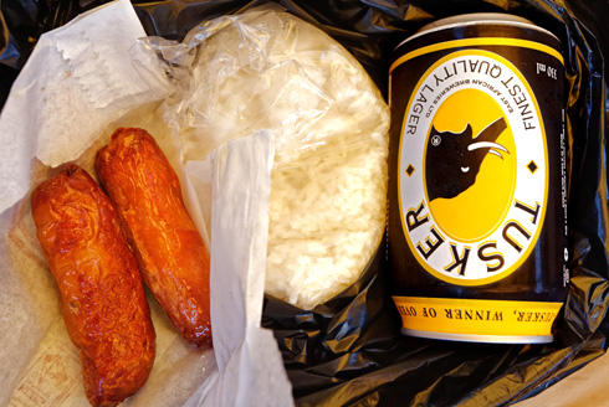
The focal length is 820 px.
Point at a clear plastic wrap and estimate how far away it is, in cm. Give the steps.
Location: (303, 133)
Opposite edges: (231, 16), (358, 274)
Span in the image = √((358 - 231)² + (274 - 16)²) = 288 px
Real span ≈ 11.6 cm
Distance from the camera = focal length · real span / span in the image = 820 · 11.6 / 288 = 33.0 cm
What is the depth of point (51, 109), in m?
0.308
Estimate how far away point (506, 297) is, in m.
0.293
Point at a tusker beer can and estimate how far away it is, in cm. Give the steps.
Location: (477, 180)
Opposite edges: (477, 14), (480, 339)
Span in the image = √((480 - 477)² + (339 - 14)²) = 325 px
Real span ≈ 11.9 cm
Distance from the camera = focal length · real span / span in the image = 820 · 11.9 / 325 = 30.0 cm
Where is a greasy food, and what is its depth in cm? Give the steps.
Location: (158, 230)
Opposite edges: (121, 128), (205, 344)
Span in the image = √((205 - 121)² + (344 - 128)²) = 232 px
Real span ≈ 8.8 cm
Distance from the camera = focal length · real span / span in the image = 820 · 8.8 / 232 = 31.1 cm
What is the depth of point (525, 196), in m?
0.295
